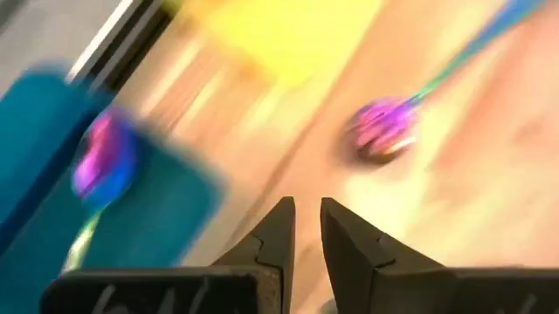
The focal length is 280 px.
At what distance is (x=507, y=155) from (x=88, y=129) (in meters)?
0.307

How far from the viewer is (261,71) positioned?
21.5 centimetres

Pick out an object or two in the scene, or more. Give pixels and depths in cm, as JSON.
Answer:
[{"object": "blue bin", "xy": [52, 131], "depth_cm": 18.2}]

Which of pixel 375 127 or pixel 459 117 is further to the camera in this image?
pixel 459 117

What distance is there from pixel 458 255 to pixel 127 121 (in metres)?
0.264

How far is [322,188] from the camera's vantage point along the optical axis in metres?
0.209

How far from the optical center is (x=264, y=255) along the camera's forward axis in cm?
6.2

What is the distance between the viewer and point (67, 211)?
205mm

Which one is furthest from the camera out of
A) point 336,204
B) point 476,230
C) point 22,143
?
point 476,230

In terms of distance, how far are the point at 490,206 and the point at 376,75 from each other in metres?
0.130

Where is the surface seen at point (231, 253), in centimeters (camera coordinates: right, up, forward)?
(-1.1, -2.1, 6.4)

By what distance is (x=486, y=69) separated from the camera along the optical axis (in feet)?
0.713

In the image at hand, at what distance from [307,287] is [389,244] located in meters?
0.154

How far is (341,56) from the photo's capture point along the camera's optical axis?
0.714 feet

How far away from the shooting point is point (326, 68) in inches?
8.53

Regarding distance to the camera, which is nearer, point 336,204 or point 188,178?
point 336,204

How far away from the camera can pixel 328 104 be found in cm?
21.4

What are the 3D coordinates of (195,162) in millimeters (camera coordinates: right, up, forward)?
(-65, -2, 210)
